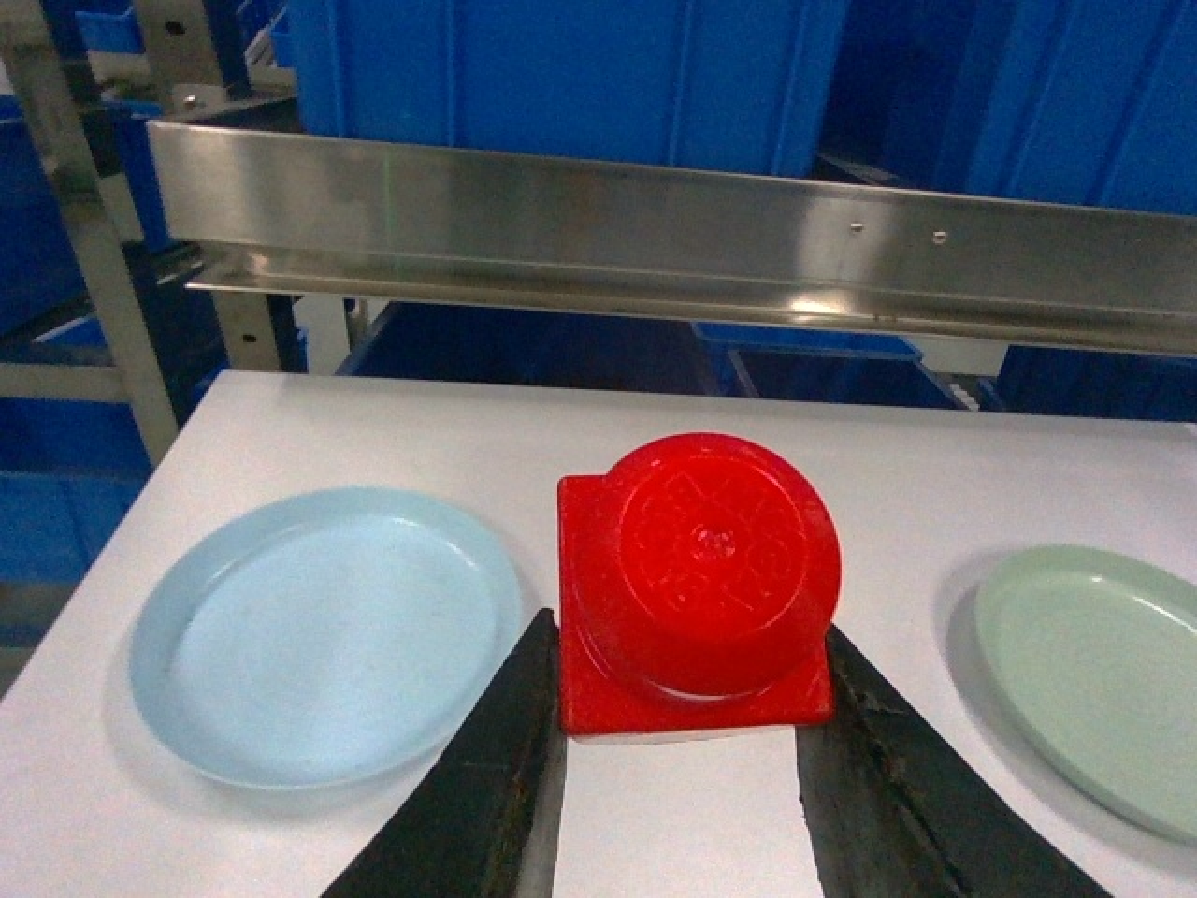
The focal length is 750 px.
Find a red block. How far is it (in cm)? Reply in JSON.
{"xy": [694, 584], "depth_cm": 7.4}
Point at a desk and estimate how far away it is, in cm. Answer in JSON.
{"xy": [898, 487], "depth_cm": 52.2}
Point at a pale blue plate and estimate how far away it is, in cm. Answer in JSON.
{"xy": [328, 629], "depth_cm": 37.8}
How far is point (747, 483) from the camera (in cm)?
8.3
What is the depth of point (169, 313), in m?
0.665
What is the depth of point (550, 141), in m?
0.455
